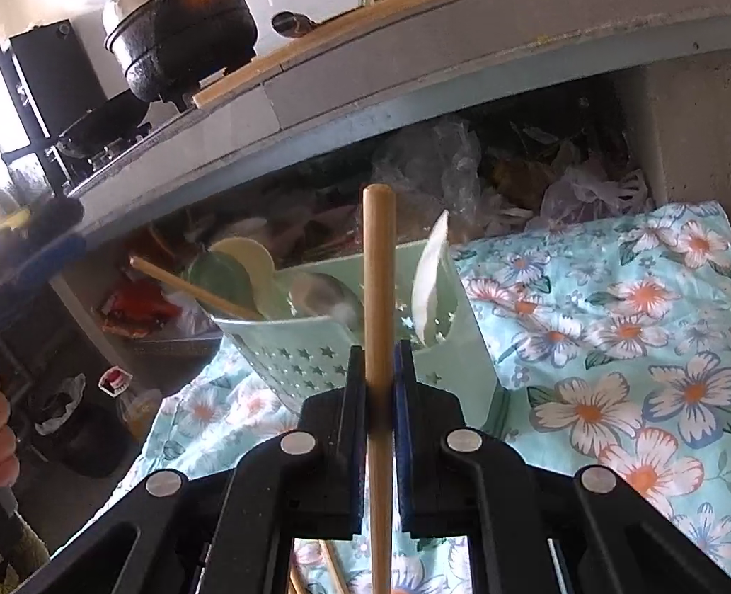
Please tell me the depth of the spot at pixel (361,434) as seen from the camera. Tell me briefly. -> The depth is 8.5 cm.
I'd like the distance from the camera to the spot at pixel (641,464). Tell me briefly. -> 20.5 cm, roughly.
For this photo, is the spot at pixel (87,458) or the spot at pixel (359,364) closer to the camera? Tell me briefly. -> The spot at pixel (359,364) is in front.
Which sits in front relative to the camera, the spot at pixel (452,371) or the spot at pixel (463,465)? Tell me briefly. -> That would be the spot at pixel (463,465).
